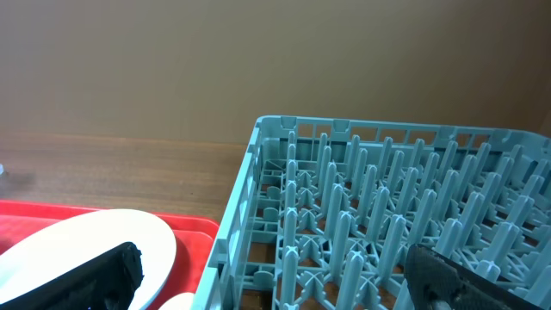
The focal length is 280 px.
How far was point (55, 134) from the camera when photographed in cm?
65.4

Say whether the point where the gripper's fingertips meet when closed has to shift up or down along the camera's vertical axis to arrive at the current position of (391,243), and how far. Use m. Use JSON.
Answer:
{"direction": "down", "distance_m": 0.054}

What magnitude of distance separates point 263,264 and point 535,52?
636 millimetres

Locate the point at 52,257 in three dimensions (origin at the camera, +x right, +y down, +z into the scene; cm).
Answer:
(-25.3, 11.8, 31.7)

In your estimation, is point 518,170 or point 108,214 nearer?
point 108,214

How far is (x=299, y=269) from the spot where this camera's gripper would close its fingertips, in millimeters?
229

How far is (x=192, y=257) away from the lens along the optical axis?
1.078 ft

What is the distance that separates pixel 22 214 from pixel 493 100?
84.4 cm

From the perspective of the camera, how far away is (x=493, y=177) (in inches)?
14.08

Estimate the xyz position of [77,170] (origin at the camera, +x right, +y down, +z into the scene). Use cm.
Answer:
(-36.0, 3.1, 51.0)

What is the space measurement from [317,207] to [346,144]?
6.21 inches

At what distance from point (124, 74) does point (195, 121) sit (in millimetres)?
177

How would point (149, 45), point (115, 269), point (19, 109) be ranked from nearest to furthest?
point (115, 269) < point (149, 45) < point (19, 109)

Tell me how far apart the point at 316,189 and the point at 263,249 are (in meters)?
0.144

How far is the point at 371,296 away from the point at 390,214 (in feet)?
0.524

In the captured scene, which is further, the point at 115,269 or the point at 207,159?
the point at 207,159

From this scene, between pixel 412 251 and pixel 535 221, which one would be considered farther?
pixel 535 221

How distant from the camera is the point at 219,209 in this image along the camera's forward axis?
1.382 ft

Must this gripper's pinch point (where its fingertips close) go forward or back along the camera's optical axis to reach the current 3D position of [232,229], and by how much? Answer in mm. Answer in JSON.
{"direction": "forward", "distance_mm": 162}

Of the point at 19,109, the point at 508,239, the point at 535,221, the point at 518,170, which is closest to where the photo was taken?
the point at 508,239

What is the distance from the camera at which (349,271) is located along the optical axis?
0.745 ft

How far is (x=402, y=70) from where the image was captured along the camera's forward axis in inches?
21.83

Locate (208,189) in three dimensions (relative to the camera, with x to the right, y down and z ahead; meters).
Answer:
(-0.107, 0.060, 0.469)

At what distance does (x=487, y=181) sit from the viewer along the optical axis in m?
0.364

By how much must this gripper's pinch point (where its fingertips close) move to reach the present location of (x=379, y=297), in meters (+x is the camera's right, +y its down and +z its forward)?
(0.103, 0.103, 0.172)

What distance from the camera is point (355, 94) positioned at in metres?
0.579

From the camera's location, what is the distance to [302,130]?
51.9cm
